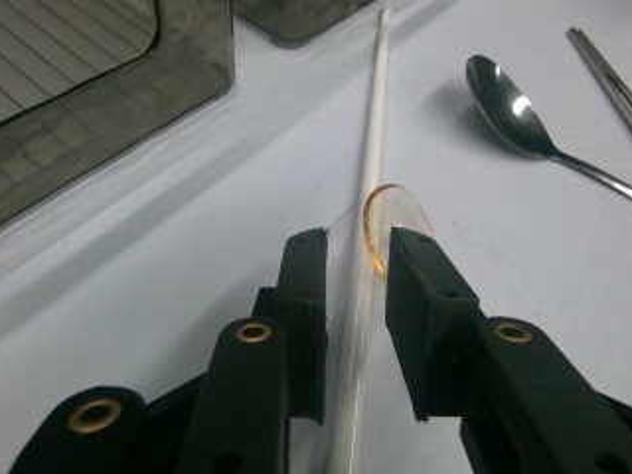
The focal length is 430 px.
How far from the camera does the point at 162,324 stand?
121mm

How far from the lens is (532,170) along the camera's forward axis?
0.17 meters

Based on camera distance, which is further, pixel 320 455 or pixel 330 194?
pixel 330 194

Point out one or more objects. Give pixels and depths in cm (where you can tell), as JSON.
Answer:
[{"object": "amber spoon", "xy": [390, 218]}, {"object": "white stick", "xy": [372, 178], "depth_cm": 15.9}]

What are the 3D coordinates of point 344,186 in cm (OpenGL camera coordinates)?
(1.0, 1.8, -15.5)

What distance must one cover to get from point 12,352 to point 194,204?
0.214 feet

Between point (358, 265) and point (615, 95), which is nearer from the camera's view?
point (358, 265)

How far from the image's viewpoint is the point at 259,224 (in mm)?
143

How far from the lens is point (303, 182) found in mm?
155

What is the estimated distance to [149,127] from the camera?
15.2 cm

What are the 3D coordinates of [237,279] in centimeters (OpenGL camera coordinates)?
(-2.4, -1.3, -13.1)

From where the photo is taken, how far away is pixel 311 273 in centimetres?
8.1

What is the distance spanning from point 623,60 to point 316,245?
22.8 cm

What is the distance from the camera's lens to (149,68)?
0.14m

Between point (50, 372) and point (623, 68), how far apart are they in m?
0.28

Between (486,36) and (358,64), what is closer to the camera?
(358,64)

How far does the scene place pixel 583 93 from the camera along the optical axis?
203mm

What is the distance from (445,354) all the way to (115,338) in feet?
0.29
